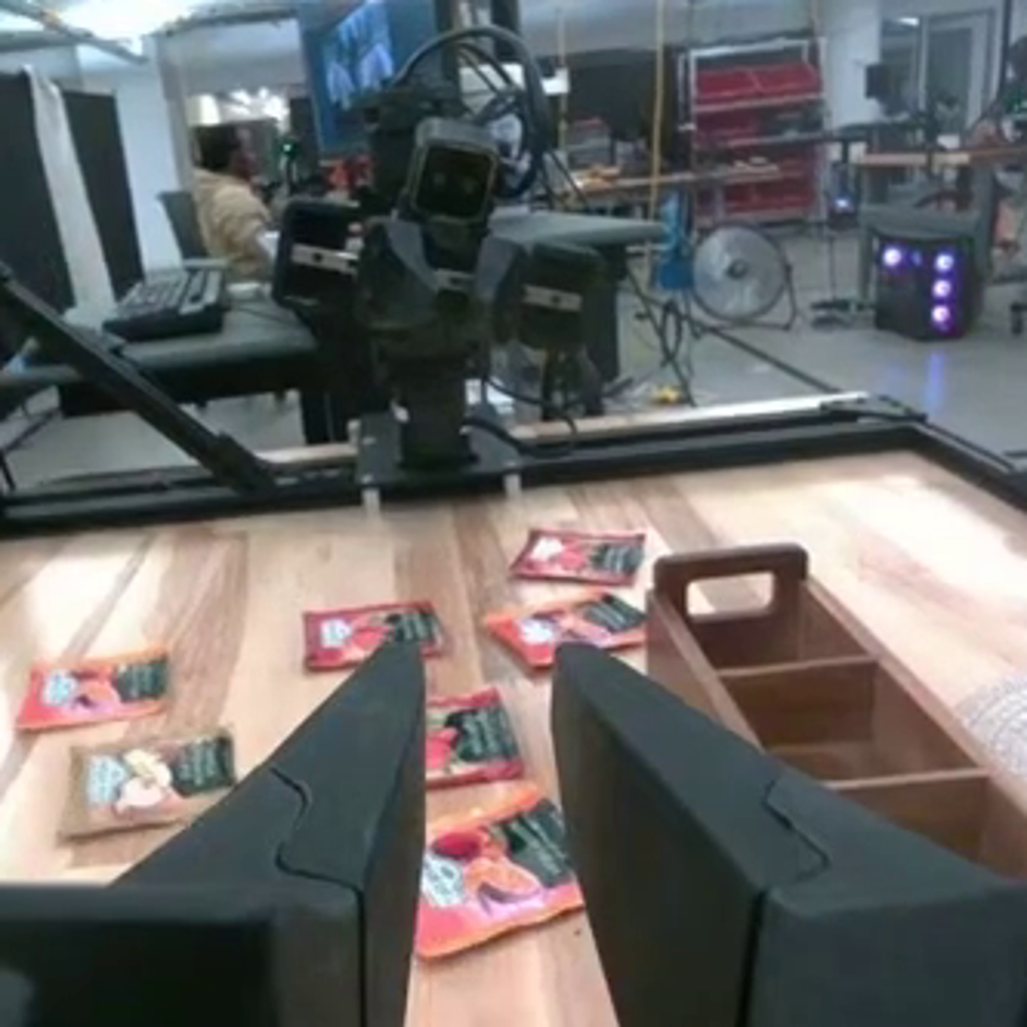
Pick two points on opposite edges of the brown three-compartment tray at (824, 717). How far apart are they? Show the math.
True size ≈ 16.7 cm
Edge pixels: (656, 570), (1022, 799)
Size in the image = √((1022 - 656)² + (799 - 570)²) = 432 px
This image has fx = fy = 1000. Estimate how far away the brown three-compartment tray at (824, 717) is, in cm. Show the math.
Distance = focal length · true size / size in the image = 1000 · 16.7 / 432 = 38.7 cm
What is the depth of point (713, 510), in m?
0.692
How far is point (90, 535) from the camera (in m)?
0.773
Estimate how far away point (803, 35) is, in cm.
411.9
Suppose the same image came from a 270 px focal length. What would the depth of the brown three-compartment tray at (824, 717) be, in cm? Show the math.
Distance = focal length · true size / size in the image = 270 · 16.7 / 432 = 10.4 cm
